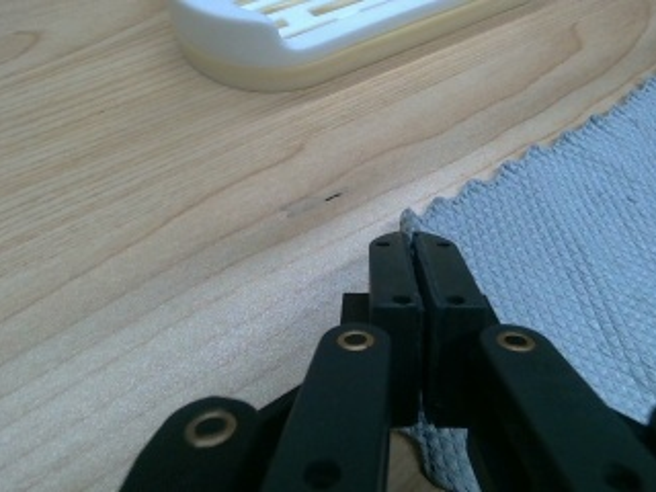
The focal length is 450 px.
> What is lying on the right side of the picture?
A blue cloth
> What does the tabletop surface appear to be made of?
Wood
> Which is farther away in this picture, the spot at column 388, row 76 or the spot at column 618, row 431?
The spot at column 388, row 76
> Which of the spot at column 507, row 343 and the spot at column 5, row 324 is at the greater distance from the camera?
The spot at column 5, row 324
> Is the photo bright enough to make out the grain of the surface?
Yes, the lighting is bright enough for the grain to show clearly.
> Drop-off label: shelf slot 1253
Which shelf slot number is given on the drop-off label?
The label gives shelf slot 1253.
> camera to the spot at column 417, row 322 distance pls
About 7.7cm
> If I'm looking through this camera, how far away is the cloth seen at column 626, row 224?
About 12.6cm
